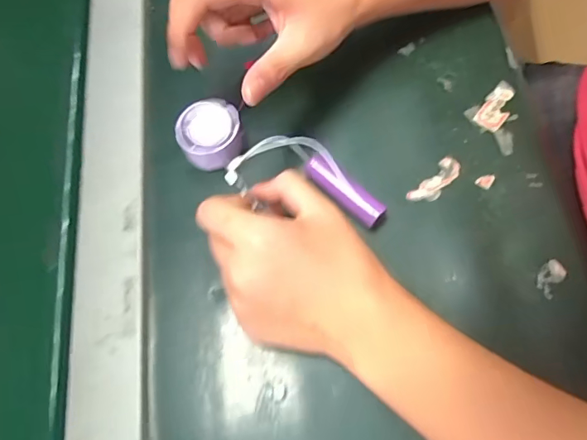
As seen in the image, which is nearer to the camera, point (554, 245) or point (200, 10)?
point (200, 10)

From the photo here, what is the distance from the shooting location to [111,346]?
0.320 metres

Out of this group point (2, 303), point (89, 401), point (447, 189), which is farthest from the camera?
point (2, 303)

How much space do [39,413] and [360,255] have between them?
0.791 m

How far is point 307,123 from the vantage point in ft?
1.223

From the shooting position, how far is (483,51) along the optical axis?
0.384m

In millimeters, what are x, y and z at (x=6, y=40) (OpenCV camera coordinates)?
(-449, -282, 713)

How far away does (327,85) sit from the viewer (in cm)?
38.9

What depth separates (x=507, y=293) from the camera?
31.7 cm

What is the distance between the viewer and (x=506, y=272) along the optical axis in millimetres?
323

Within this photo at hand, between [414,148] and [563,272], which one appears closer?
[563,272]

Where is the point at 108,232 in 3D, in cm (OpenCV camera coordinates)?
(-14.0, 0.9, 35.4)

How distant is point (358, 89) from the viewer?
0.384 metres

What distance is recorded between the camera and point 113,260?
13.49 inches

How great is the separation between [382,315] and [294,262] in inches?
2.26

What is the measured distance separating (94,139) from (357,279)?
251 millimetres

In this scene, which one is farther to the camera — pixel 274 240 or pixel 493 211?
pixel 493 211

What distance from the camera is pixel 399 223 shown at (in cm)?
33.9

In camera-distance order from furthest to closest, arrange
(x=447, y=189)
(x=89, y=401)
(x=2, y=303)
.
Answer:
(x=2, y=303)
(x=447, y=189)
(x=89, y=401)

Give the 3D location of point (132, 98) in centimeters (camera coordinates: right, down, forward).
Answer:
(-13.6, -10.4, 39.1)

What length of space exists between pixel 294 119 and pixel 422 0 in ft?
0.438

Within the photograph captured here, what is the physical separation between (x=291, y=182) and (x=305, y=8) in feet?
0.373

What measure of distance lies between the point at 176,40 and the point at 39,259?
70.4 cm
